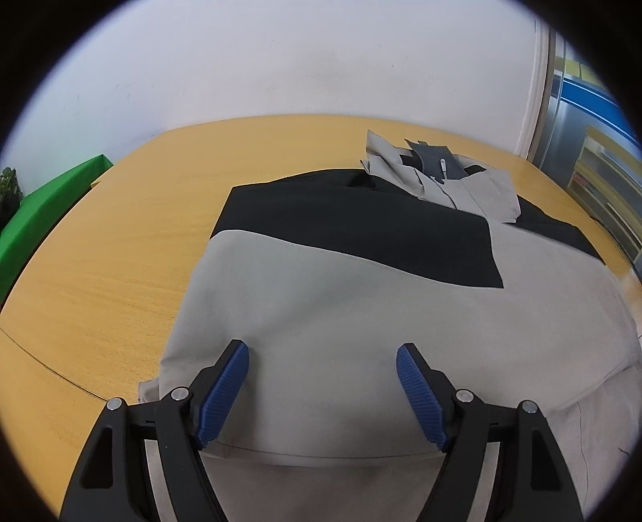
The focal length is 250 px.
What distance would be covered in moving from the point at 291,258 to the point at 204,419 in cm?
11.9

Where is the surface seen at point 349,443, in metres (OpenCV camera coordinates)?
(0.012, 0.078, 0.098)

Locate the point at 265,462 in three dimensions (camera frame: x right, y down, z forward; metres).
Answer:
(-0.027, 0.086, 0.091)

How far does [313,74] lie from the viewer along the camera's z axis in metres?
0.525

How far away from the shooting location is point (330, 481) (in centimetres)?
8.8

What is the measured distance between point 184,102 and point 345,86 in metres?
0.501

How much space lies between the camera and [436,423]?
0.064 m

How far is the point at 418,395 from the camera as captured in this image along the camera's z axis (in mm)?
85

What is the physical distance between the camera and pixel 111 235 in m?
0.232

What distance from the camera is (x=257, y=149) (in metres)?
0.399

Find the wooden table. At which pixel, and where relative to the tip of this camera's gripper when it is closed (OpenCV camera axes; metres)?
(120, 249), offset (-0.228, -0.067, 0.082)

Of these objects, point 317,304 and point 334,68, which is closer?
point 317,304

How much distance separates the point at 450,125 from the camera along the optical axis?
603mm

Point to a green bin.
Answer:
(44, 209)

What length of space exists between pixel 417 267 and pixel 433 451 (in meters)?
0.127

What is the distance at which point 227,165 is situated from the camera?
1.141 feet

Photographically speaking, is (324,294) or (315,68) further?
(315,68)

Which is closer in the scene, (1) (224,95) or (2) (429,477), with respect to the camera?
(2) (429,477)

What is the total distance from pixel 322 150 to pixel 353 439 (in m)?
0.410
